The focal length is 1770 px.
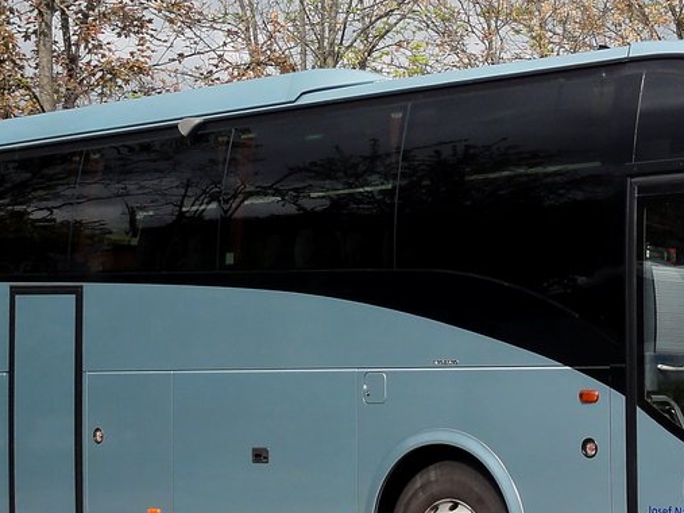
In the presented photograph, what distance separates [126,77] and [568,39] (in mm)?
9520

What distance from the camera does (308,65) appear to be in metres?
29.4

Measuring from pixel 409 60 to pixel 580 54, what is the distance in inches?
874

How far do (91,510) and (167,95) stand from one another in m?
3.31

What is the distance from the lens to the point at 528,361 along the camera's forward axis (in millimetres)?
10659

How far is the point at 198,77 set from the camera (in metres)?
27.6

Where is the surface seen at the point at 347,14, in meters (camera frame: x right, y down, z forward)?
(0.09, -4.14, 30.08)

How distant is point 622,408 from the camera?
10109 millimetres

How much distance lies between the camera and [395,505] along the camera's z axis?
11553 mm

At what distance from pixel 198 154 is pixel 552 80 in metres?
3.33

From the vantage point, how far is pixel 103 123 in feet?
46.7

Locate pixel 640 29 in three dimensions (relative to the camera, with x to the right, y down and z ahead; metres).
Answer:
(5.27, -4.02, 31.00)

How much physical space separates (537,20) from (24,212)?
1943 centimetres

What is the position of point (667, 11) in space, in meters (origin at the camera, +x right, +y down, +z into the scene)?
(5.66, -4.26, 30.51)

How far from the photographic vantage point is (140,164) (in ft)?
44.8

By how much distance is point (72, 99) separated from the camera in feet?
84.1

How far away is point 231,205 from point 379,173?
59.8 inches

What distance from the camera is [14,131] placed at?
15133 mm
